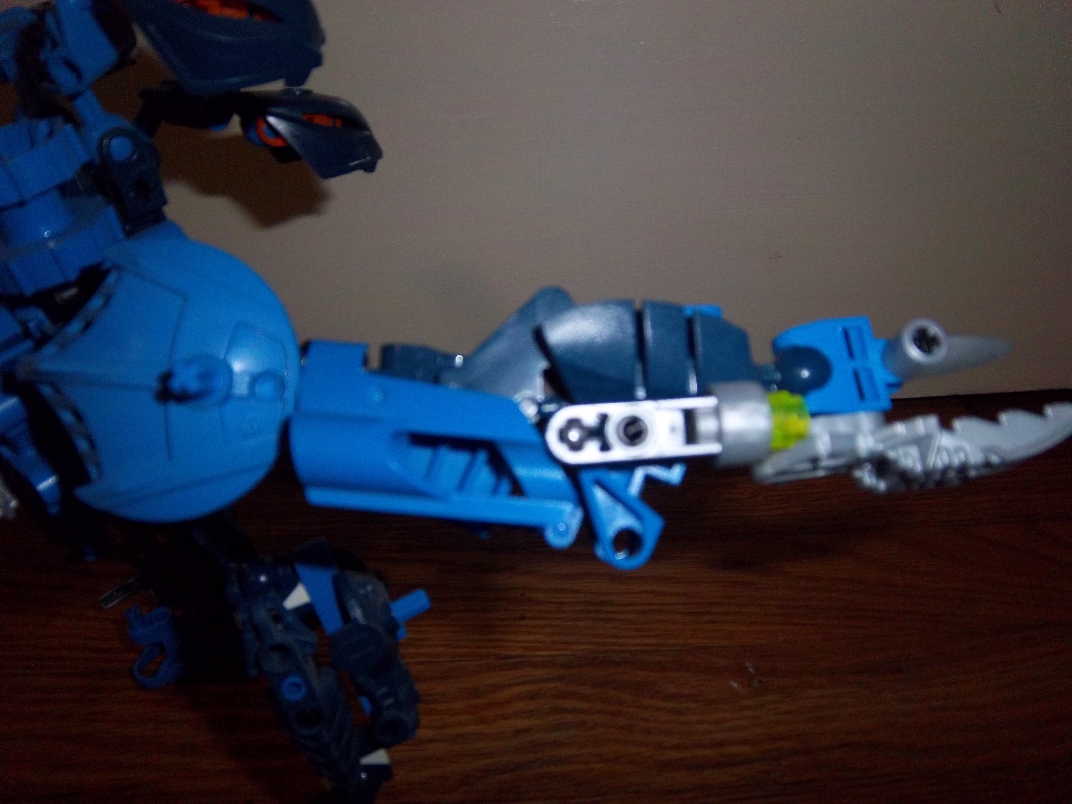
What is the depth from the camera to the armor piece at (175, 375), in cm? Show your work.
Edges: (161, 228), (161, 522)
Actual size across the view ≈ 4.8 cm
Size in the image = 522 - 228 = 294 px
Focal length ≈ 870 px
Distance from the camera = focal length · actual size / size in the image = 870 · 4.8 / 294 = 14.2 cm
